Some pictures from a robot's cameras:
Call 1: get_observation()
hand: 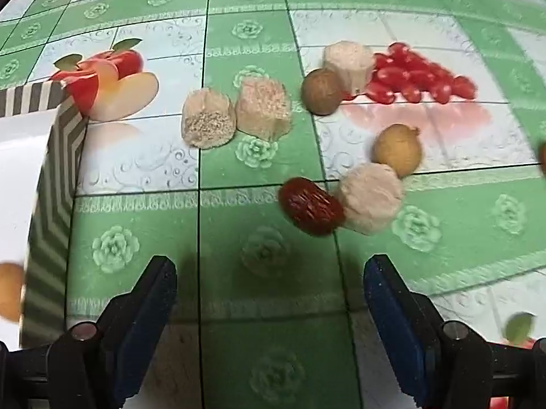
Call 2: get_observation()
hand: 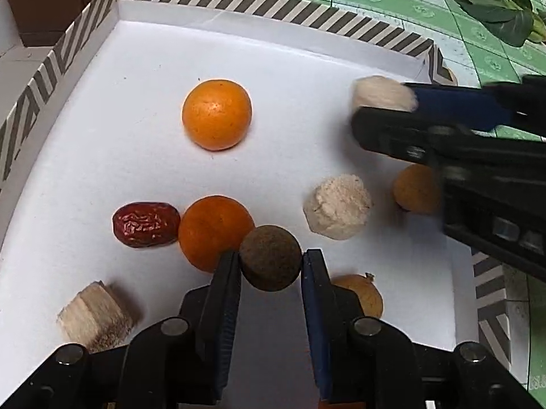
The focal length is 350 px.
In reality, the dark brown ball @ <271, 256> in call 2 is 2.1 centimeters wide.
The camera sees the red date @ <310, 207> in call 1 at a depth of 13.8 centimeters.
